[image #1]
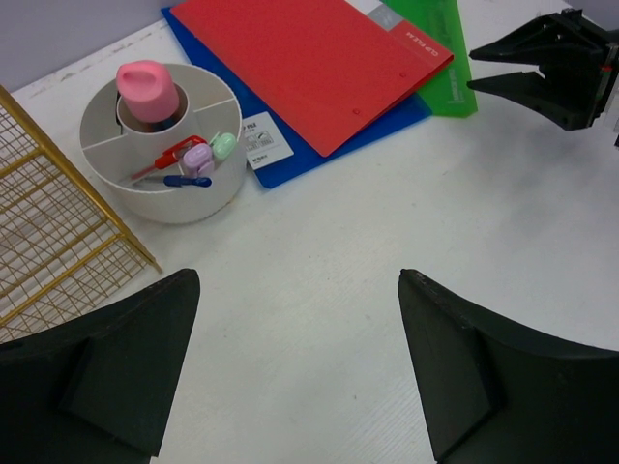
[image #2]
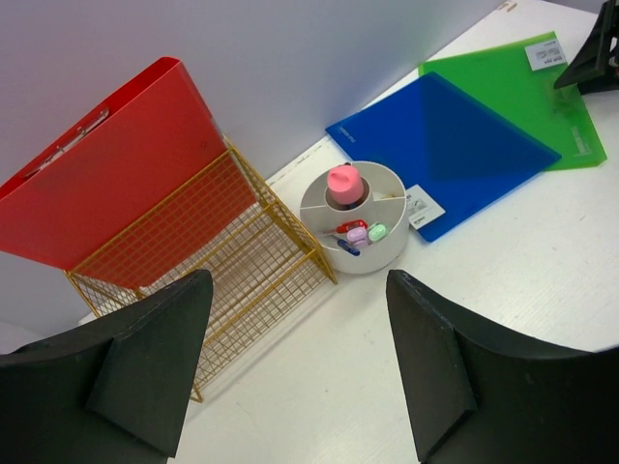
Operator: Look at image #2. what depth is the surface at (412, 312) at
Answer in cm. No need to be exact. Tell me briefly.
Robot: It's roughly 11 cm from the lens.
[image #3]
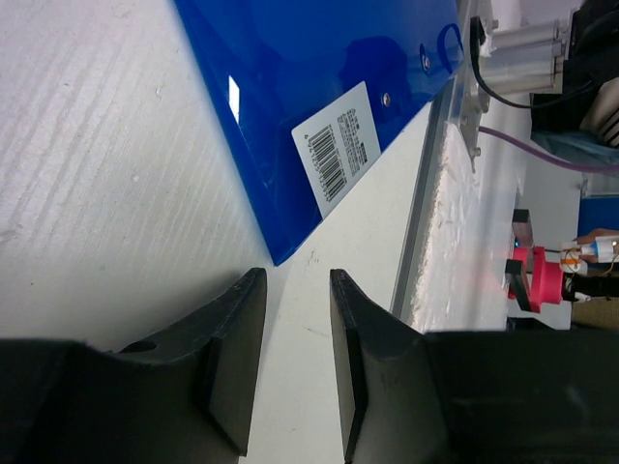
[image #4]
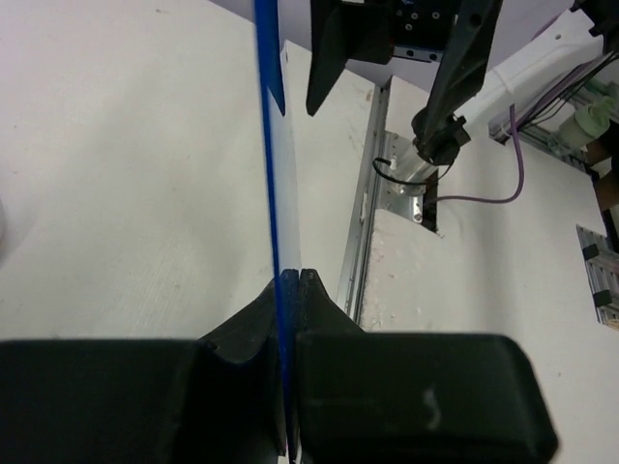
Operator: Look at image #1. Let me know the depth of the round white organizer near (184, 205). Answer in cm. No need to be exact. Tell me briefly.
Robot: Roughly 36 cm.
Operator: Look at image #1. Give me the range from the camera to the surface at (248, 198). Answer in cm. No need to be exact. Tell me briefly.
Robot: 43 cm, roughly.
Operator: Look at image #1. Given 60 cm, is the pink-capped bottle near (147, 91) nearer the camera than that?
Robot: Yes
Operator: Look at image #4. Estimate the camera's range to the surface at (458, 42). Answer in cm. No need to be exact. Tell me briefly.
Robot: Approximately 25 cm.
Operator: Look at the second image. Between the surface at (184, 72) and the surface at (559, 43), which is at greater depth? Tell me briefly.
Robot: The more distant is the surface at (559, 43).
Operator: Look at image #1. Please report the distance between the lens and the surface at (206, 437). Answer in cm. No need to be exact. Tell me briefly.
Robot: It's 34 cm away.
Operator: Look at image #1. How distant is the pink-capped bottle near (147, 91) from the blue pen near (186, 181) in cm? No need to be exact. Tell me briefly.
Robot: They're about 8 cm apart.
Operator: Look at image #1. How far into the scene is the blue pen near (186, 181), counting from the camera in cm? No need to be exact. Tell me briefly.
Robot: 30 cm or so.
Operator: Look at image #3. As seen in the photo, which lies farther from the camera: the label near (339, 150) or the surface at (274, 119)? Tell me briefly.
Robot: Farther: the label near (339, 150)
